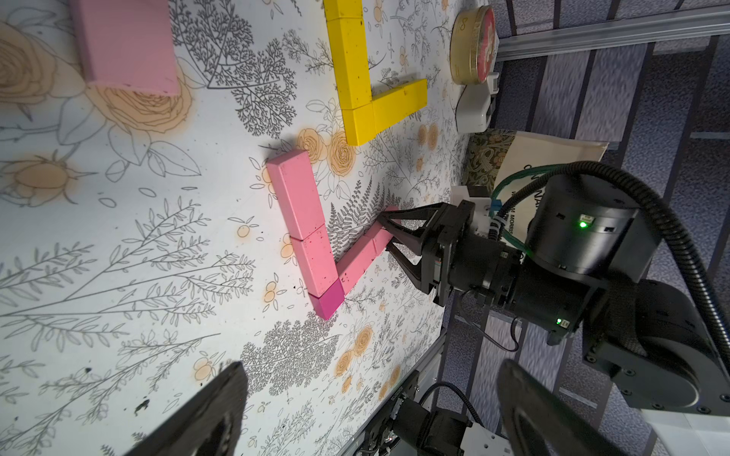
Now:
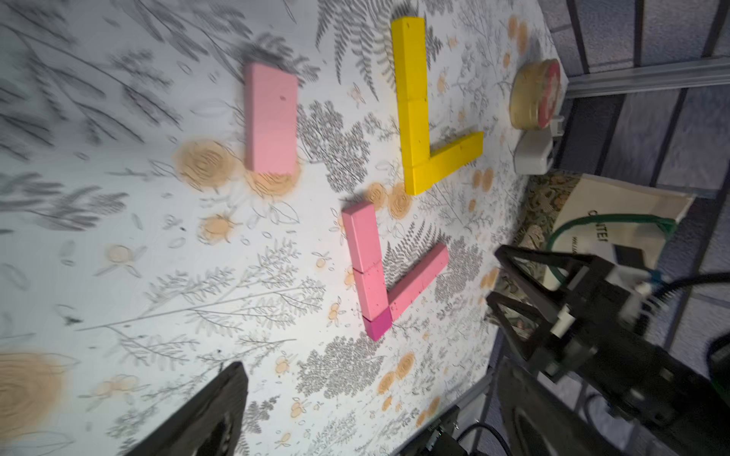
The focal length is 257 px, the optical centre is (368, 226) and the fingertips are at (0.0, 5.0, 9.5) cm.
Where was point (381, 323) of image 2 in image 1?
[331, 298]
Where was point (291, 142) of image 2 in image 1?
[163, 45]
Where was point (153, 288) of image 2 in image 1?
out of view
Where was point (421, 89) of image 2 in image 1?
[355, 8]
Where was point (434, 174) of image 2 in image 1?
[377, 122]
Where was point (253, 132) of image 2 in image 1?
[82, 16]
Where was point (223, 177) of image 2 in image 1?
[37, 90]
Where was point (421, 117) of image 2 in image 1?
[358, 44]
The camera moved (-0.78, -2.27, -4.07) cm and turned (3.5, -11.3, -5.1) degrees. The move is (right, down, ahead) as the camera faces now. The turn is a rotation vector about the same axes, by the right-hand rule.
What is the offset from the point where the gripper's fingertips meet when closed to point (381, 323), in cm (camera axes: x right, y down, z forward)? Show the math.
Same point in image 1: (331, 298)
Lens distortion: small, but non-square pixels can throw off triangulation
Depth: about 29.0 cm
Right of the camera: about 1.5 cm
Down from the camera: about 10.2 cm
From the fingertips = (right, down, depth) - fingertips = (1.5, 10.2, 29.0) - (0.0, 5.0, 9.5) = (1.5, 5.2, 19.5) cm
Would the fingertips close on that exact spot? no
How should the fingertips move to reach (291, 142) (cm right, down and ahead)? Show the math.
Same point in image 1: (163, 45)
Lens distortion: small
Corrected for the turn = (163, 45) rotated by (-3.5, 11.3, 5.1) degrees = (254, 73)
Disparity in y = 73 - 142 = -69 px
Pixels from centre = 73 - 226 = -153 px
Depth = (focal length * move down - pixels from centre * move ahead) / disparity = (257 * (-2.27) - (-153) * (-4.07)) / (-69) = (-583.39 - 622.71) / (-69) = -1206.1 / (-69) = 17.5 cm
Right of the camera: about -5.2 cm
Down from the camera: about -5.4 cm
From the fingertips = (right, down, depth) - fingertips = (-5.2, -5.4, 17.5) - (0.0, 5.0, 9.5) = (-5.2, -10.4, 8.0) cm
Would the fingertips close on that exact spot? no
